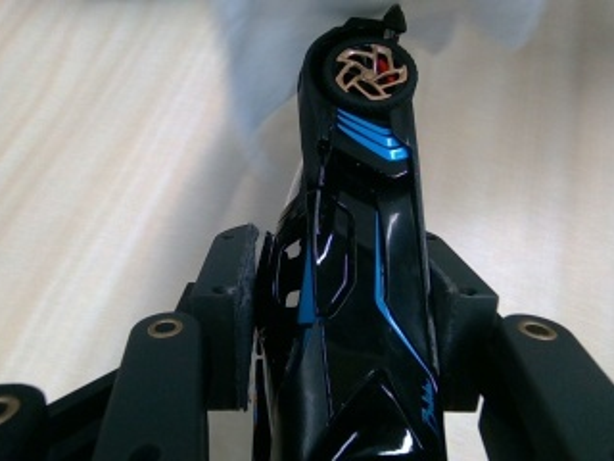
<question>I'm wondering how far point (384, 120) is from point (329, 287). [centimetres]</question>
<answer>Roughly 3.9 centimetres</answer>
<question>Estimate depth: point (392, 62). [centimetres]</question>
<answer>Roughly 9.4 centimetres</answer>
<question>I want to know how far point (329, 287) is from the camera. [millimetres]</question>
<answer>Roughly 78 millimetres</answer>
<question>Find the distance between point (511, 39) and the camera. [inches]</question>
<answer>Roughly 7.9 inches</answer>
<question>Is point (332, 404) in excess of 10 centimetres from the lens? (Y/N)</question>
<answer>N</answer>
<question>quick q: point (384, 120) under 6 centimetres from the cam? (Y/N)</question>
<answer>N</answer>
